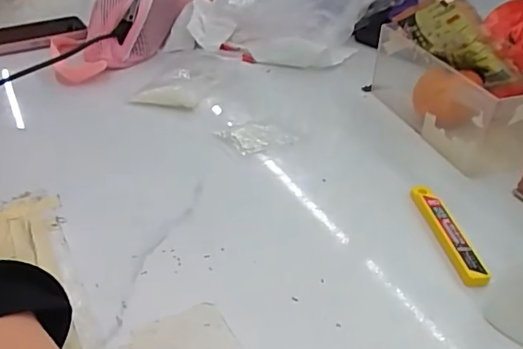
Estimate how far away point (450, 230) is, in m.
0.357
